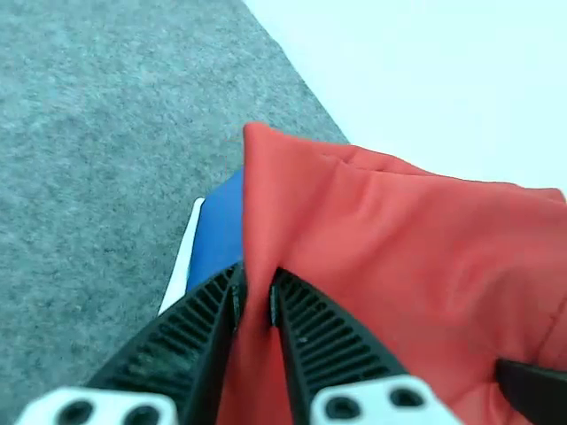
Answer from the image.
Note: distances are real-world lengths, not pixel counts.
> How far off is the point at (311, 88) from the point at (94, 272)? Round it. Tell me briefly.
Approximately 11 inches.
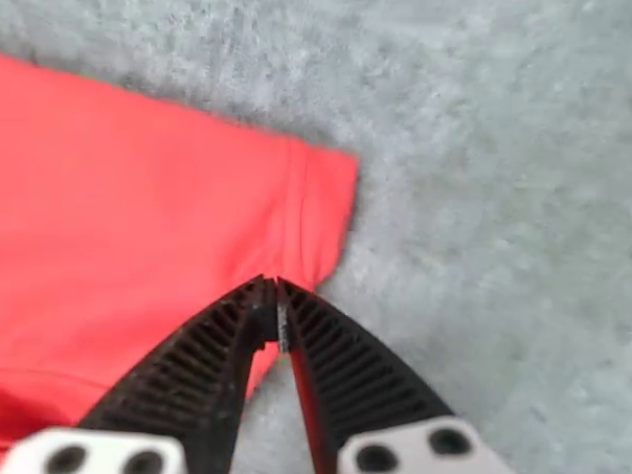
> How far off is the point at (105, 320) from the red shirt at (112, 189)? Round it. Tell me briefly.
Approximately 2 inches.
